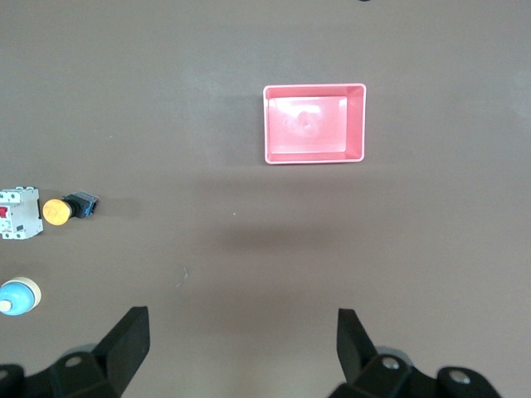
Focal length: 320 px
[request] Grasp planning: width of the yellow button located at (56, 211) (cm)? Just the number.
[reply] 3.8
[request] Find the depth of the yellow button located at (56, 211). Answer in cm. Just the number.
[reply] 46.6
